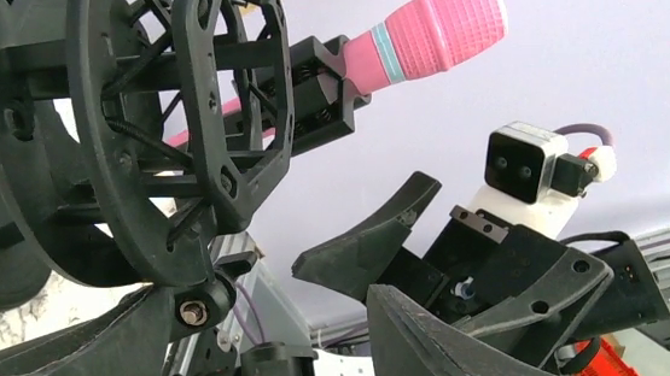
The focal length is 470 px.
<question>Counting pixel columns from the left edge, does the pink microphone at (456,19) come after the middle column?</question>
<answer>yes</answer>
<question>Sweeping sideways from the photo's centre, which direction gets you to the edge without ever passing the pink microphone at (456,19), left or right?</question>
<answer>left</answer>
